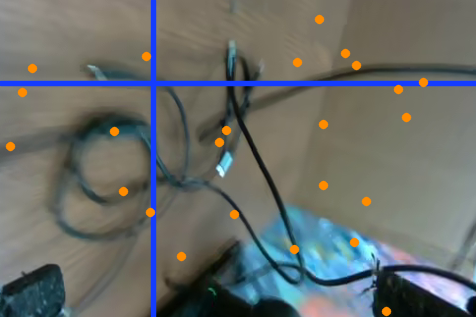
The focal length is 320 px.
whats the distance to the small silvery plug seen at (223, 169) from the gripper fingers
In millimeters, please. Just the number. 336
